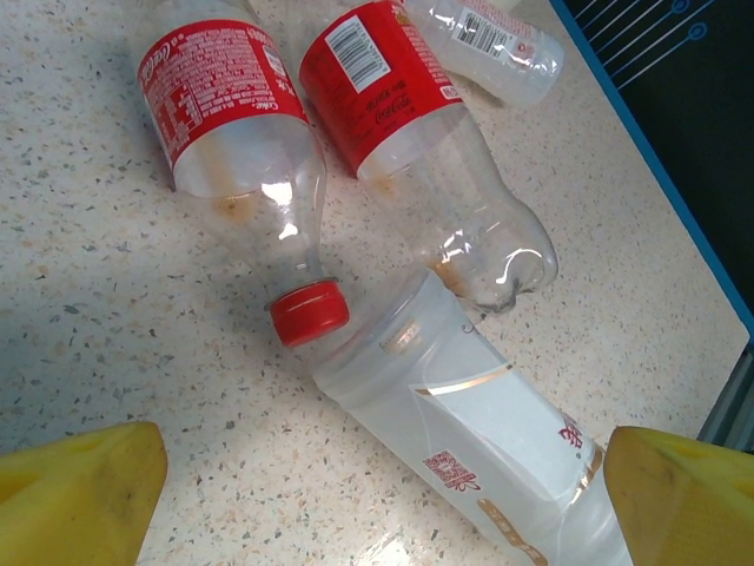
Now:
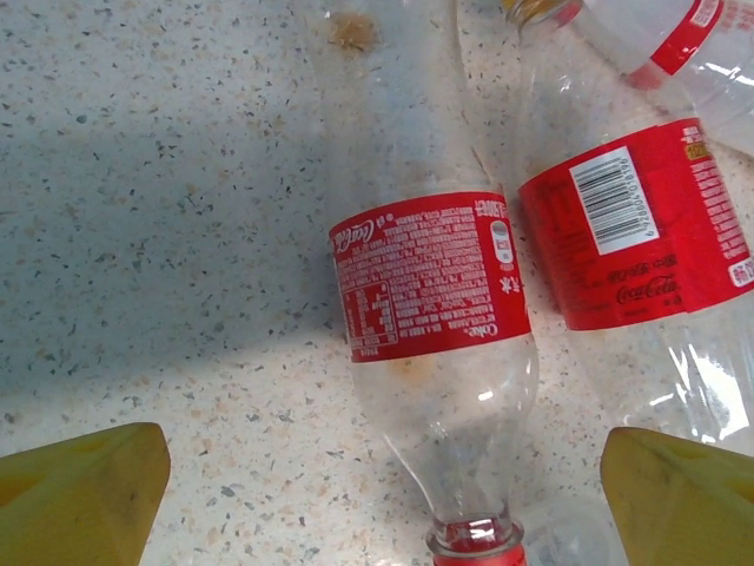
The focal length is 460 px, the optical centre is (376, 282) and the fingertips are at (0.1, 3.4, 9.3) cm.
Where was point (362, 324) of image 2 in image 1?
[173, 125]
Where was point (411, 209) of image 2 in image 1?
[197, 29]
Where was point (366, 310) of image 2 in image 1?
[175, 111]
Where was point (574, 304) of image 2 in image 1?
[352, 143]
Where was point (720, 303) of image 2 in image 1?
[439, 108]
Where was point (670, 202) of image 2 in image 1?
[393, 47]
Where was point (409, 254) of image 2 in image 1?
[200, 58]
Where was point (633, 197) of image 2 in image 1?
[368, 47]
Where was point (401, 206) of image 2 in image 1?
[188, 28]
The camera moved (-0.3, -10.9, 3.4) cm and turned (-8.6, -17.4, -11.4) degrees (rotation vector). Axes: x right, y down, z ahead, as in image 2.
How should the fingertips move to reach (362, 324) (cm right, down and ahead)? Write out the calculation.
Match in image 1: (173, 125)
Lens distortion: small
Without the rotation = (173, 125) rotated by (8.6, 17.4, 11.4) degrees = (356, 34)
Disparity in y = 34 - 324 = -290 px
Pixels from centre = 34 - 282 = -248 px
Depth = (focal length · move down - pixels from centre · move ahead) / disparity = (460 · (-10.9) - (-248) · 3.4) / (-290) = (-5014 - (-843.2)) / (-290) = -4170.8 / (-290) = 14.4 cm
Right of the camera = (x - centre x) · depth / focal length = (362 - 376) · 14.4 / 460 = -0.4 cm
Down from the camera = (y - centre y) · depth / focal length = (324 - 282) · 14.4 / 460 = 1.3 cm
From the fingertips = (right, down, depth) - fingertips = (-0.4, 1.3, 14.4) - (0.1, 3.4, 9.3) = (-0.5, -2.1, 5.1) cm
Between the fingers? no
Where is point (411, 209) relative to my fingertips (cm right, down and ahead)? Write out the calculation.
Match in image 1: (197, 29)
Lens distortion: small
Without the rotation = (197, 29) rotated by (8.6, 17.4, 11.4) degrees = (396, -71)
Disparity in y = -71 - 209 = -280 px
Pixels from centre = -71 - 282 = -353 px
Depth = (focal length · move down - pixels from centre · move ahead) / disparity = (460 · (-10.9) - (-353) · 3.4) / (-280) = (-5014 - (-1200.2)) / (-280) = -3813.8 / (-280) = 13.6 cm
Right of the camera = (x - centre x) · depth / focal length = (411 - 376) · 13.6 / 460 = 1.0 cm
Down from the camera = (y - centre y) · depth / focal length = (209 - 282) · 13.6 / 460 = -2.2 cm
From the fingertips = (right, down, depth) - fingertips = (1.0, -2.2, 13.6) - (0.1, 3.4, 9.3) = (0.9, -5.6, 4.3) cm
Between the fingers? no
